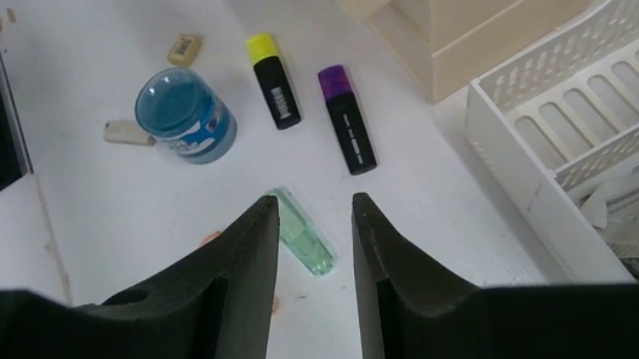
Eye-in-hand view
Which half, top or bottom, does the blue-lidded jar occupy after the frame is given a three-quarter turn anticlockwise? Top
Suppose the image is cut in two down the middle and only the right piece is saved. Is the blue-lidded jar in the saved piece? No
